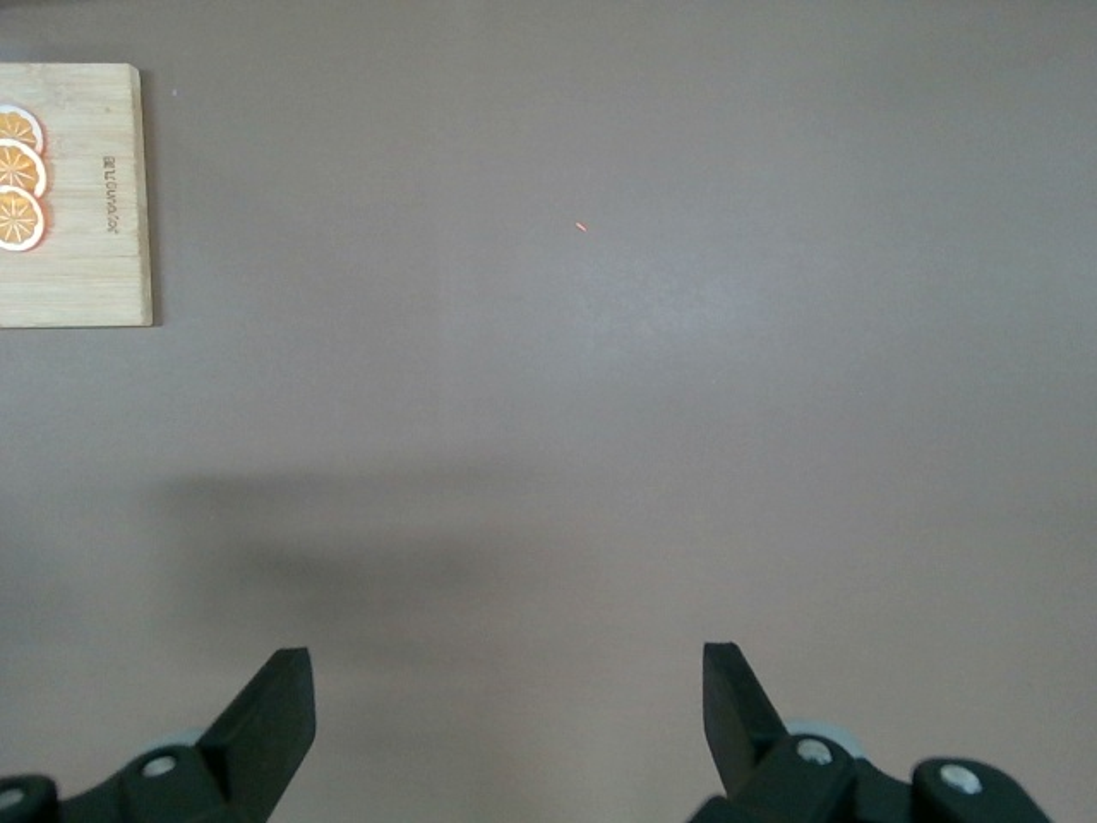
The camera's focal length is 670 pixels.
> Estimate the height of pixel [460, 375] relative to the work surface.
0 mm.
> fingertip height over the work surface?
480 mm.
